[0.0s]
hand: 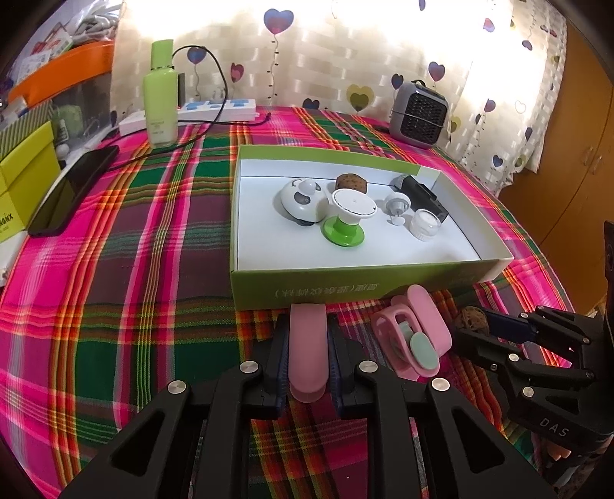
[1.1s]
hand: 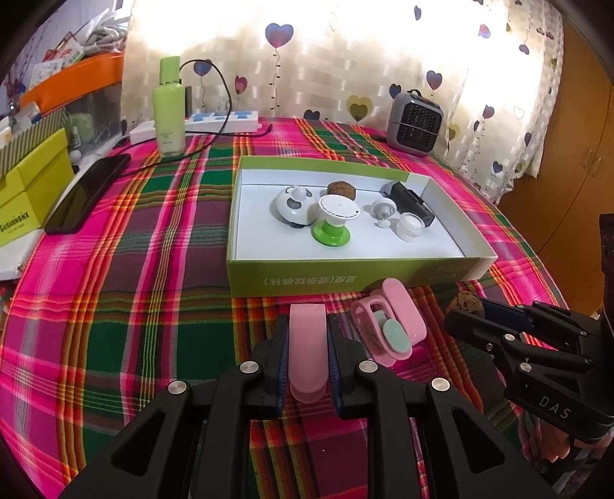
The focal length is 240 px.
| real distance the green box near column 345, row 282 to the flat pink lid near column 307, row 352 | 0.063 metres |
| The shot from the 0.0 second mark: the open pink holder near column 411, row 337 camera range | 0.112 metres |
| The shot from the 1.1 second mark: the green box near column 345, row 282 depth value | 0.154 metres |
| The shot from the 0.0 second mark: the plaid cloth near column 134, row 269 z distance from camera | 0.131 metres |
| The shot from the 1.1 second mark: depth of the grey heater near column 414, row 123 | 0.381 metres |
